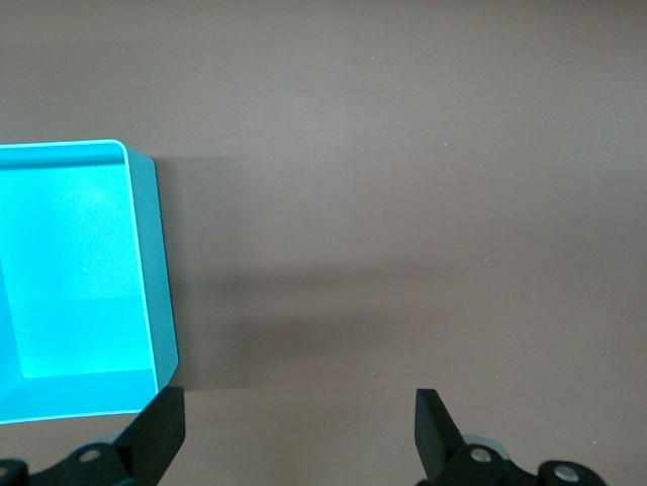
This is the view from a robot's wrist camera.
> Along the viewing direction, how far away is pixel (161, 373) in centimeters? Tell me briefly.
The camera is 47.6 cm from pixel (161, 373).
> More than 40 cm between the camera and pixel (216, 339)?
yes
> How much deeper does pixel (276, 265) sit in the image than pixel (124, 147) in centimeters? Tell me briefly.
It's 13.6 cm deeper.
> Distance, pixel (307, 288) to pixel (124, 147) in centimeters? Tell me briefly.
About 28.4 cm apart.
> What is the distance between the camera and pixel (407, 326) in centimeters? Tell me briefly.
56.7 cm or so.
> the depth at pixel (307, 288) in centimeters? Tell me briefly.
It's about 55.0 cm away.
